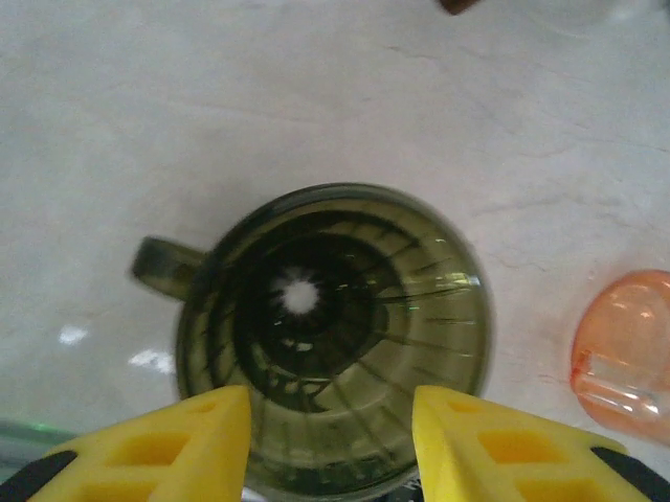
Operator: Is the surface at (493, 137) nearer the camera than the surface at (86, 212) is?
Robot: no
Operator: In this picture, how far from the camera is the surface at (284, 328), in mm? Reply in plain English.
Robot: The surface at (284, 328) sits 197 mm from the camera.
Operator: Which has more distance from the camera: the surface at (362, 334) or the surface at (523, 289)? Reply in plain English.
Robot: Between the surface at (523, 289) and the surface at (362, 334), the one lying at greater depth is the surface at (523, 289).
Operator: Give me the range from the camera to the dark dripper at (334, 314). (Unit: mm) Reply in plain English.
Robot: The dark dripper at (334, 314) is at a depth of 204 mm.
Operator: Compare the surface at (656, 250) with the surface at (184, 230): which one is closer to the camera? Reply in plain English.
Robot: In the comparison between the surface at (656, 250) and the surface at (184, 230), the closer to the camera is the surface at (184, 230).
